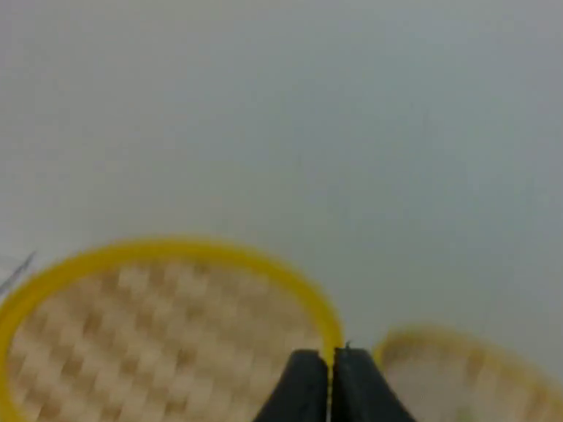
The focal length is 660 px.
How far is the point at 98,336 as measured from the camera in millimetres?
531

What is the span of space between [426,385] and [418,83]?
10.94 inches

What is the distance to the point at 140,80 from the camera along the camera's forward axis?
1.851ft

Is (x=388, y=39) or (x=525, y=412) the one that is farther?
(x=525, y=412)

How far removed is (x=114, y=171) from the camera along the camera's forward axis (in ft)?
1.975

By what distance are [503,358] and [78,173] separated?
0.441 metres

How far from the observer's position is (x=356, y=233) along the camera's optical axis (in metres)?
0.616

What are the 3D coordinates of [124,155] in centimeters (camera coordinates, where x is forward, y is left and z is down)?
(59.4, 13.8, -4.8)

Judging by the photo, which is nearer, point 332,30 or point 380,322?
point 332,30

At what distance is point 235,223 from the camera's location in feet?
2.030

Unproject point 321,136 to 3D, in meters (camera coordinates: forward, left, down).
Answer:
(0.581, -0.035, -0.065)

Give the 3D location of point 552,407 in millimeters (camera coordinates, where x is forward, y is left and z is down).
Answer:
(617, -260, 189)

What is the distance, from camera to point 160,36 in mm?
548

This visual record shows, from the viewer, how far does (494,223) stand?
603mm

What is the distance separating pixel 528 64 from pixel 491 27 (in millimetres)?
45

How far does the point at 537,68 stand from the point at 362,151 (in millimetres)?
162

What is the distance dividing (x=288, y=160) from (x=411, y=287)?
0.174m

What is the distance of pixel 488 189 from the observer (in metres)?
0.591

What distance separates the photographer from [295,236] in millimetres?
621

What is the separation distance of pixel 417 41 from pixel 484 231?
7.38 inches
